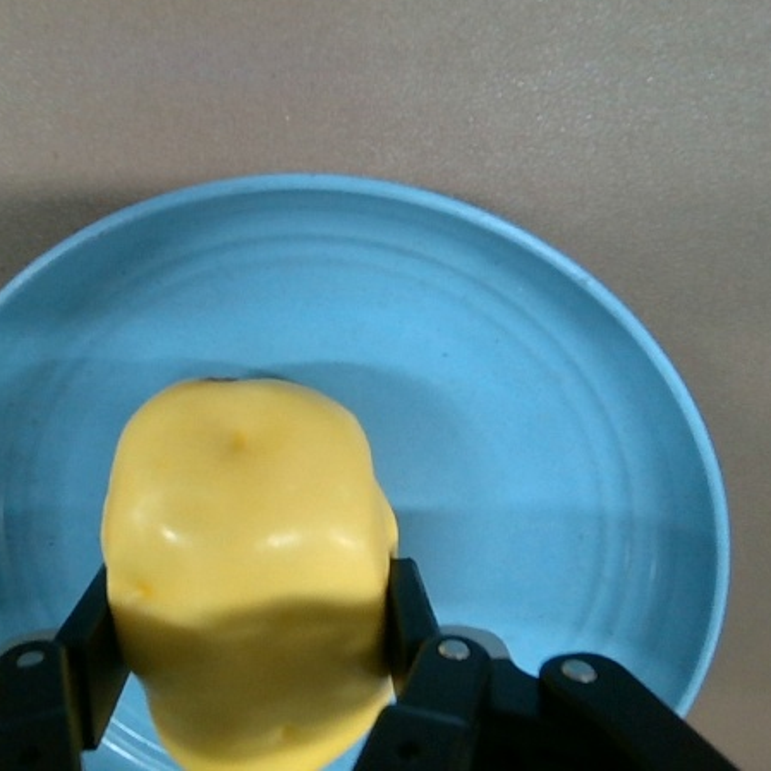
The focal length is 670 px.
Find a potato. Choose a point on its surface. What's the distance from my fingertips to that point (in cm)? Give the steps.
Where the fingertips would meet: pixel (262, 603), depth ≈ 16.4 cm
Potato: pixel (242, 533), depth ≈ 12.1 cm
Ahead = object depth − fingertip depth = 12.1 − 16.4 = -4.3 cm
Right of the fingertips ≈ -0.1 cm
Down from the fingertips ≈ -2.8 cm
Total distance = √(ahead² + right² + down²) = √((-4.3)² + (-0.1)² + (-2.8)²) = 5.1 cm
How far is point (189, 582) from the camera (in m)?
0.121
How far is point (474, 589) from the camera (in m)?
0.171
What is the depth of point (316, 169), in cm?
15.4
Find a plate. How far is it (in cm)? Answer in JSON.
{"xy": [526, 394], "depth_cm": 15.5}
